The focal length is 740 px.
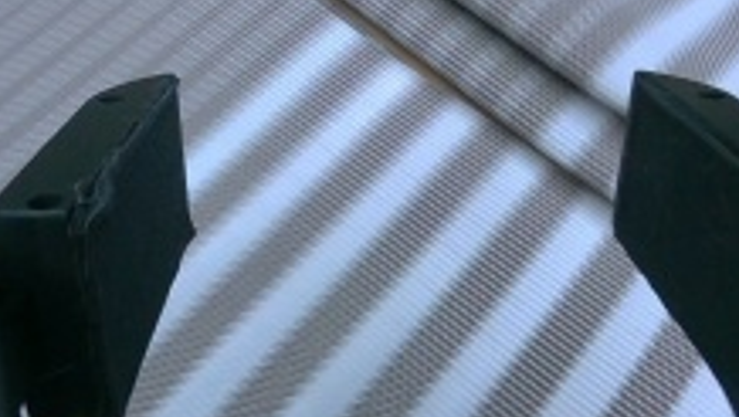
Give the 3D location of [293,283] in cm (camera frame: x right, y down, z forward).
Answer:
(-2.0, 1.9, 19.3)

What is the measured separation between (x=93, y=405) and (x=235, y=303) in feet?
0.35

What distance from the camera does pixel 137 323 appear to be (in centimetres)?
9.0

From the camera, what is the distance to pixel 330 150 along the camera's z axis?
0.690 ft

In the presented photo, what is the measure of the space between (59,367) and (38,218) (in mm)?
18

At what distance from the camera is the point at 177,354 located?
0.18m

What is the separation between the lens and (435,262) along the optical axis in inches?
7.68

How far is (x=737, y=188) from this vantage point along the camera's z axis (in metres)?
0.08

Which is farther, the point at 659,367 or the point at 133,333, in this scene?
the point at 659,367

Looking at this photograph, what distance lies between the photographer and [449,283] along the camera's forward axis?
0.634 feet

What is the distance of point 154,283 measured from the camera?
9.4 cm

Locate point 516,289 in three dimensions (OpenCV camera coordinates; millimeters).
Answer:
(38, 21, 192)

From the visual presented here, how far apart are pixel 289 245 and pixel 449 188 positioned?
0.153ft

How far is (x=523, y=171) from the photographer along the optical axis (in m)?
0.21

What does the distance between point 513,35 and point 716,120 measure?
11.8 cm

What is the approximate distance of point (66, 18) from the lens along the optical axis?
0.23 metres

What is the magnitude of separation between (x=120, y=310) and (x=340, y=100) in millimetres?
142

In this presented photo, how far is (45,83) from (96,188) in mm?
161

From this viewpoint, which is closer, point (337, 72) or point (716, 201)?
point (716, 201)

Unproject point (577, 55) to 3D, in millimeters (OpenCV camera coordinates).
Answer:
(56, -41, 195)

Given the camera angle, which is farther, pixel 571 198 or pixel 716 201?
pixel 571 198
